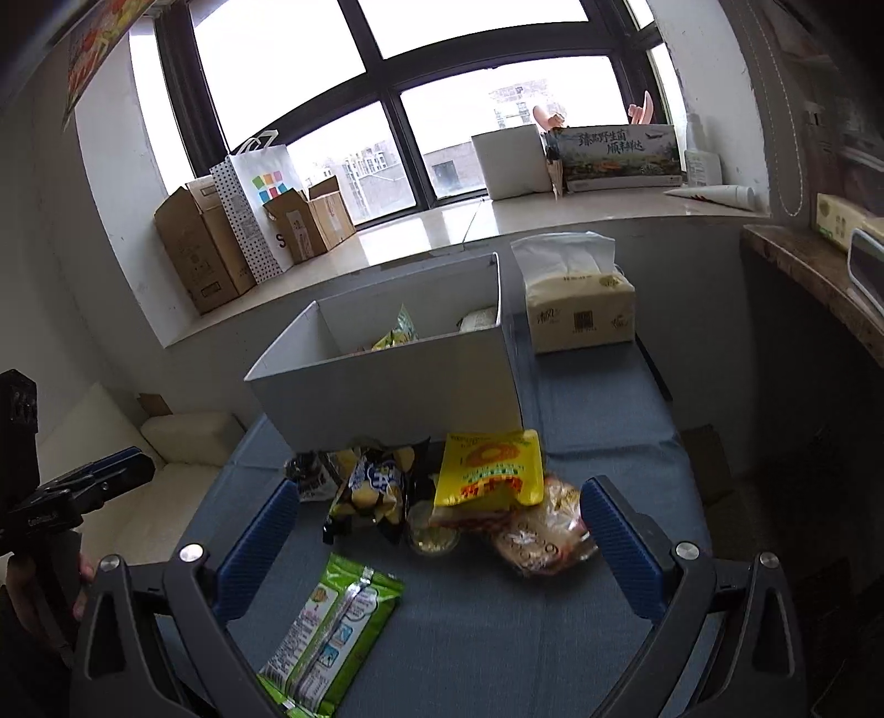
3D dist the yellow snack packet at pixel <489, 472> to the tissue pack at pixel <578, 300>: 233 millimetres.
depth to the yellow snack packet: 245 millimetres.
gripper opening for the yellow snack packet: 82 millimetres.
